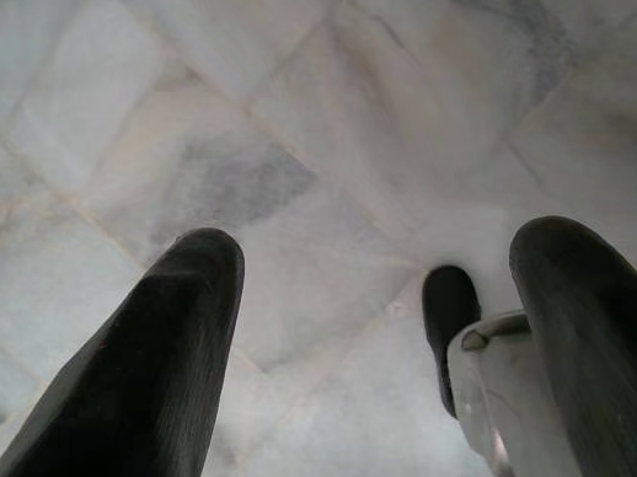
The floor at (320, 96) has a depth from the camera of 65 centimeters.
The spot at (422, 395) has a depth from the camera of 65 centimeters.
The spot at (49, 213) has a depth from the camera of 72 centimeters.
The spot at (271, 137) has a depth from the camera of 66 centimeters.
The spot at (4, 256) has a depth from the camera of 73 centimeters.
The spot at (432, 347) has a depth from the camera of 63 centimeters.
